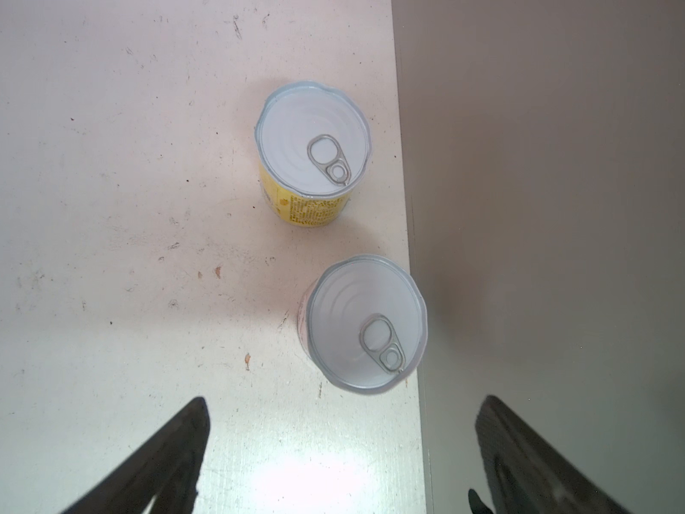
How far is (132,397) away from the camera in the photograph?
187 mm

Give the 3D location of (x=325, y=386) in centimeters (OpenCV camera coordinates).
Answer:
(-1.3, 9.0, 21.5)

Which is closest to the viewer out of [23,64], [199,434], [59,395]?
[199,434]

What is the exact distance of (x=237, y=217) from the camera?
0.220 m

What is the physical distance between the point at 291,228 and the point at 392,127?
0.132 meters

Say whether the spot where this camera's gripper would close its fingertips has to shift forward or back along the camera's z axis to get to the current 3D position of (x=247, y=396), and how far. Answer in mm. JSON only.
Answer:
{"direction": "forward", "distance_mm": 107}

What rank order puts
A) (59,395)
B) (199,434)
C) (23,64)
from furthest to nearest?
(23,64) → (59,395) → (199,434)

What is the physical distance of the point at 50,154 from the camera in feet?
0.655

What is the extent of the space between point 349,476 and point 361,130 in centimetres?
22.6

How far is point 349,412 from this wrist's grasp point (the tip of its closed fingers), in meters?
0.134

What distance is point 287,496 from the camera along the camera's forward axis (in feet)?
0.648

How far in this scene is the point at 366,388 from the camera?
16.1 centimetres

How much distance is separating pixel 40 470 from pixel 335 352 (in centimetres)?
18.8

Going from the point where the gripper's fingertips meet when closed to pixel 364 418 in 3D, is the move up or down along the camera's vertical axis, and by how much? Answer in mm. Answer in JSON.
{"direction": "down", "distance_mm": 63}

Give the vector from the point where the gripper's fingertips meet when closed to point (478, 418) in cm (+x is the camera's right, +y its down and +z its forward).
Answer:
(4.6, 0.0, 0.1)

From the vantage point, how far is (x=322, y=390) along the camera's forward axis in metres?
0.214

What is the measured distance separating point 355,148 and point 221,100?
0.130 m

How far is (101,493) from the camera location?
60 millimetres

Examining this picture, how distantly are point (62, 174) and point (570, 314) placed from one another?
0.306 meters

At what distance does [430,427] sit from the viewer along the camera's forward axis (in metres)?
0.212

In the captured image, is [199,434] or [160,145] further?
[160,145]

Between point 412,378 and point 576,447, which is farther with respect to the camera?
point 412,378

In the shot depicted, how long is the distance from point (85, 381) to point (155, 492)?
0.538 feet

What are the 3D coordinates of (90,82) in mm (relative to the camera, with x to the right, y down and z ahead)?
(-190, -123, 213)

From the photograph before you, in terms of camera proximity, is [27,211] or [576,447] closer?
[576,447]

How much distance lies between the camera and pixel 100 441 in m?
0.180

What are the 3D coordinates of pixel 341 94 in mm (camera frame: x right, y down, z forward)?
(-1, -100, 187)
